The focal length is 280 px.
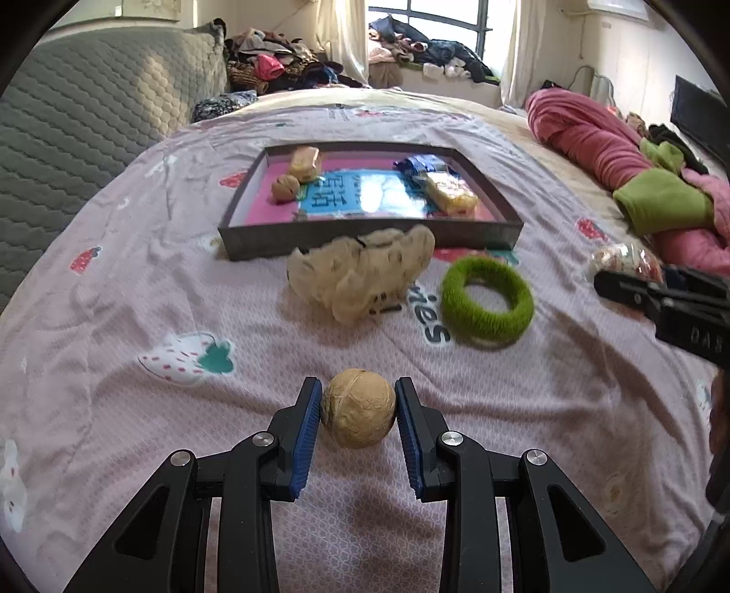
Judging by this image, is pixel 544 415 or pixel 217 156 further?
pixel 217 156

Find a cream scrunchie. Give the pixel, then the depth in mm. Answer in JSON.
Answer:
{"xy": [361, 278], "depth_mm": 163}

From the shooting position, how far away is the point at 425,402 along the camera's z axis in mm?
154

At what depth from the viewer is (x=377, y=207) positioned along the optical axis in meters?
0.299

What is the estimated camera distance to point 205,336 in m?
0.181

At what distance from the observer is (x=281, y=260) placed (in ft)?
0.798

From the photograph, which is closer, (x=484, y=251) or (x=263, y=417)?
(x=263, y=417)

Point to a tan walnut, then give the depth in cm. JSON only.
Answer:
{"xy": [358, 408], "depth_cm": 10.4}

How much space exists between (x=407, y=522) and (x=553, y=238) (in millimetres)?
337

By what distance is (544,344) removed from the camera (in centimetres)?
17.7

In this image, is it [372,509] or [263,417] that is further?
[263,417]

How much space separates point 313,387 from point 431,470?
0.198 ft

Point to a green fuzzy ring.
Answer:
(487, 299)

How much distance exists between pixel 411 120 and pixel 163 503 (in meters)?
0.767

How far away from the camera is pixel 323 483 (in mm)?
123

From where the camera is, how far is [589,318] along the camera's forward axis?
19.4 centimetres

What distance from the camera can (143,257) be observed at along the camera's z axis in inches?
9.34

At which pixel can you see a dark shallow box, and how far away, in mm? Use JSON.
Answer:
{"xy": [335, 229], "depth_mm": 239}

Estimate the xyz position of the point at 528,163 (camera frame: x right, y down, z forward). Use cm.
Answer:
(35.8, -31.8, 46.3)

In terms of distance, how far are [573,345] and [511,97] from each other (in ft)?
9.934

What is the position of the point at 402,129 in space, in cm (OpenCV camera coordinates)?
(8.9, -38.6, 49.9)
